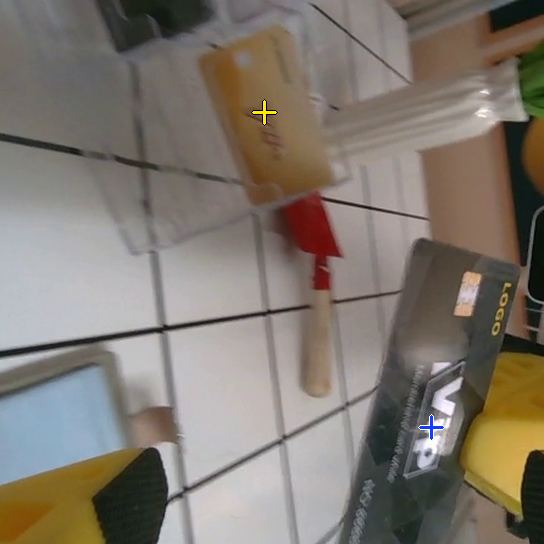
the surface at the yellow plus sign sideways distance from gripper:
0.04 metres to the left
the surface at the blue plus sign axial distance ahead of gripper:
0.03 metres
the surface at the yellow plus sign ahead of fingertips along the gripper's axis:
0.22 metres
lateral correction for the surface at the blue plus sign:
right
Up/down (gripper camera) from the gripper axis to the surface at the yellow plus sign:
up
